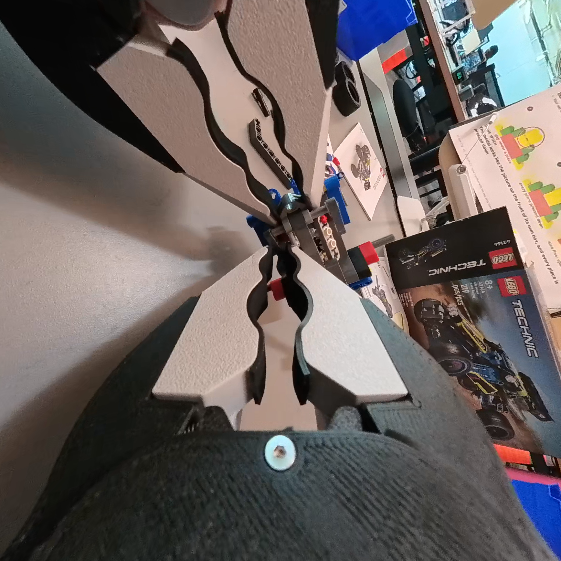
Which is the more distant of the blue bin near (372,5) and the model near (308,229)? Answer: the blue bin
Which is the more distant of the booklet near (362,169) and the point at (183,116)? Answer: the booklet near (362,169)
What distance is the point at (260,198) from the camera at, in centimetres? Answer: 12.7 centimetres
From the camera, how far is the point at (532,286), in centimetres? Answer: 26.5 centimetres
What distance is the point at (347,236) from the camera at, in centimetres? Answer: 31.0 centimetres
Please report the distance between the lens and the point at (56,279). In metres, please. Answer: 0.113 metres
